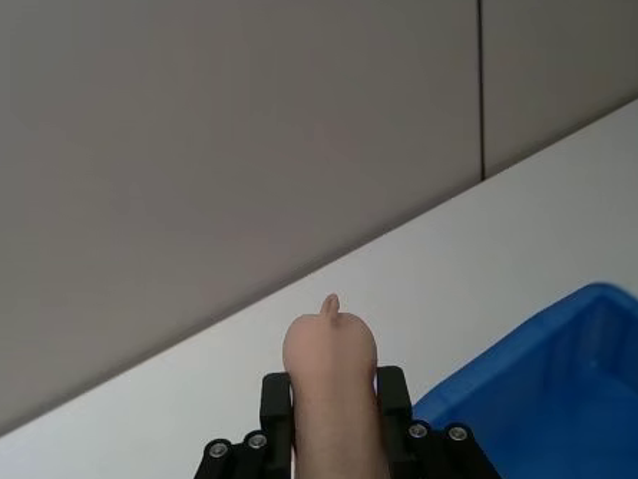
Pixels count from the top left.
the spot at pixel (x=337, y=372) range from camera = 17cm
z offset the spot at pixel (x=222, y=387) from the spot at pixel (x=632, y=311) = 8cm
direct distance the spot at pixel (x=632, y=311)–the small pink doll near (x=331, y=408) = 23cm
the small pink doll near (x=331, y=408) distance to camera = 17cm
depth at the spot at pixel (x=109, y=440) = 38cm
